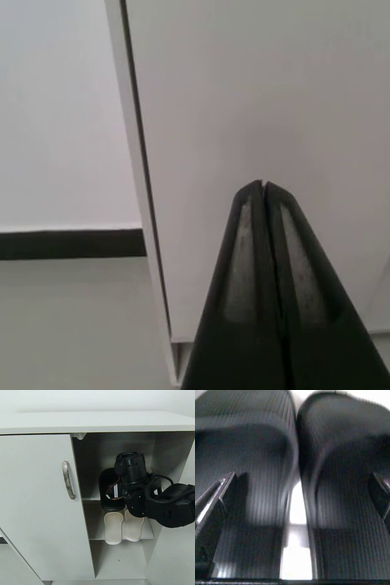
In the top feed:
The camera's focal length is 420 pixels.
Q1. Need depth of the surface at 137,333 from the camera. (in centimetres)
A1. From the viewpoint of this photo, the surface at 137,333 is 66 cm away.

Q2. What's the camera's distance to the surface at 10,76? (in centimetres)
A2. The estimated depth of the surface at 10,76 from the camera is 57 cm.

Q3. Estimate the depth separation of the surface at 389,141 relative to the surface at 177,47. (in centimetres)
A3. The depth gap between the surface at 177,47 and the farther surface at 389,141 is 5 cm.

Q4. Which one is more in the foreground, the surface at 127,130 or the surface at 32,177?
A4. Between the surface at 32,177 and the surface at 127,130, the nearer to the camera turns out to be the surface at 127,130.

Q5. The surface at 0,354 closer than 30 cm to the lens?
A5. no

